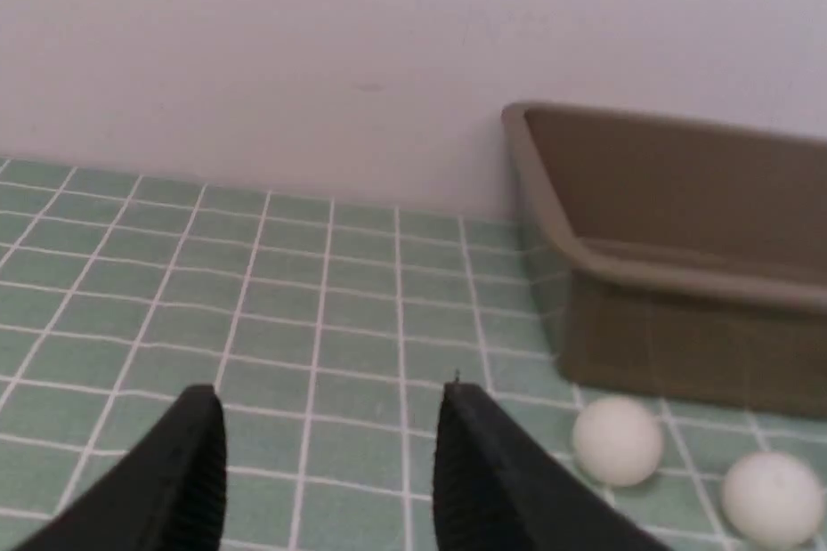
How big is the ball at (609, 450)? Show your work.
Physical size ≈ 4.0 cm
Edges: (587, 473), (648, 411)
Size in the image = √((648 − 587)² + (473 − 411)²) = 87 px
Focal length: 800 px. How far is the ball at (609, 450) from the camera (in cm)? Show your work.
Depth = focal length × physical size / size in the image = 800 × 4.0 / 87 = 36.8 cm
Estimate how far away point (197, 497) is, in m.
0.093
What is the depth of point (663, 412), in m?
0.431
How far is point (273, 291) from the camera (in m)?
0.482
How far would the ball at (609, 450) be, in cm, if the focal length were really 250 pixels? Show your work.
Depth = focal length × physical size / size in the image = 250 × 4.0 / 87 = 11.5 cm
